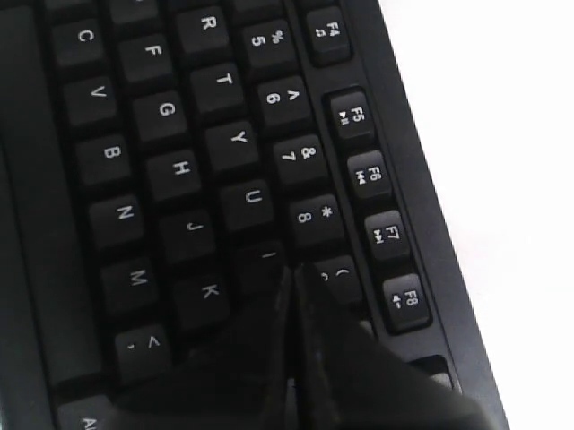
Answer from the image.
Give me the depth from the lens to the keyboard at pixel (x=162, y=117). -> About 13.4 centimetres.
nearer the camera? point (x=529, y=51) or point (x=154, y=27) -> Point (x=154, y=27) is in front.
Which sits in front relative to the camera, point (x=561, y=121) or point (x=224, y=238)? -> It looks like point (x=224, y=238) is nearer.
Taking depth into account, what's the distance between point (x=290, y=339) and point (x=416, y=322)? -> Roughly 4.8 centimetres.
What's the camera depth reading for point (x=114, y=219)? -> Approximately 12.9 centimetres.
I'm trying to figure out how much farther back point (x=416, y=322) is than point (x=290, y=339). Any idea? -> The gap is 3.1 centimetres.
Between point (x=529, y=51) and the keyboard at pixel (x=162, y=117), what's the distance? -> Around 13.4 centimetres.
